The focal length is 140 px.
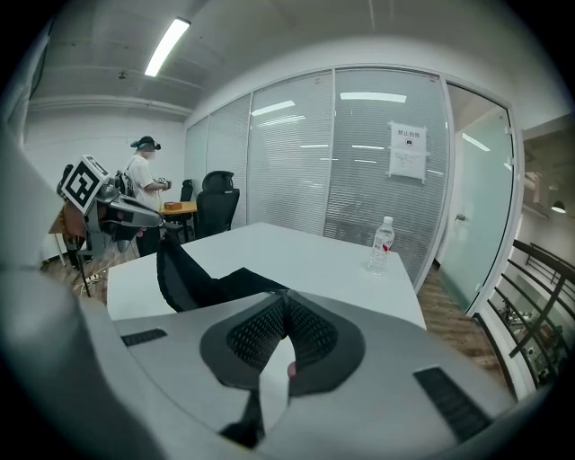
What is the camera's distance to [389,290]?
375 mm

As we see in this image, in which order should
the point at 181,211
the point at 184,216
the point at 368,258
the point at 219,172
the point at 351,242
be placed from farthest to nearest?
the point at 184,216
the point at 181,211
the point at 351,242
the point at 219,172
the point at 368,258

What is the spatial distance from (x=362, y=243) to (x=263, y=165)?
4.563 feet

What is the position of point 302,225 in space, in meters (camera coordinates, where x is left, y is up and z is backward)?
(-0.151, 0.000, -1.466)

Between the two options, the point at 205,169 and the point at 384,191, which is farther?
the point at 205,169

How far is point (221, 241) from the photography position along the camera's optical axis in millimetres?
686

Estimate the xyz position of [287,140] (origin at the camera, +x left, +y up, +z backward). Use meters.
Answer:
(0.015, 0.925, -1.328)

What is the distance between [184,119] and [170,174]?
54.90 inches

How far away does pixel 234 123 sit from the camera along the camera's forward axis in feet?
5.314

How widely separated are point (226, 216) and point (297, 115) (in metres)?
1.277

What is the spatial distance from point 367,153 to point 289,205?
920mm

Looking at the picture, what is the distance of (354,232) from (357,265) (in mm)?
761

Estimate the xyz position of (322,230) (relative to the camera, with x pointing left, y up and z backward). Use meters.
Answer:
(-0.346, -0.047, -1.369)

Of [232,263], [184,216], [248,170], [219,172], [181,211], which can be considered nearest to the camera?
[232,263]

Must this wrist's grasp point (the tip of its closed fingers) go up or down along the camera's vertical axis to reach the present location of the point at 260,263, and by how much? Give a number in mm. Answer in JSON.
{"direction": "down", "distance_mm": 96}

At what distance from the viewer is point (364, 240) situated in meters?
1.185

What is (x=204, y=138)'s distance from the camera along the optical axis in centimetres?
203.0

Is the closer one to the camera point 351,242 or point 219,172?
point 219,172

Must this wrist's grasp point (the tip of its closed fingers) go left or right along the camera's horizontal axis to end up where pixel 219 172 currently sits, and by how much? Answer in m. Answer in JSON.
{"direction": "left", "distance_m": 0.520}

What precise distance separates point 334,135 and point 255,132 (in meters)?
0.992

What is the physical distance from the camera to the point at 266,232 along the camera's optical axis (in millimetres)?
875

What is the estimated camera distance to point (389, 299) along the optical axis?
337mm

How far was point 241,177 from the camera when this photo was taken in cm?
174.1

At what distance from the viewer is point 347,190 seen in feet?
3.829

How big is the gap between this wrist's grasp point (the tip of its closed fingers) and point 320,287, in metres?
0.346

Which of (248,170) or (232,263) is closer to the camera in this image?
(232,263)

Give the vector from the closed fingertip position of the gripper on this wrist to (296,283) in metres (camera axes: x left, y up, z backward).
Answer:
(-0.032, -0.135, -0.314)
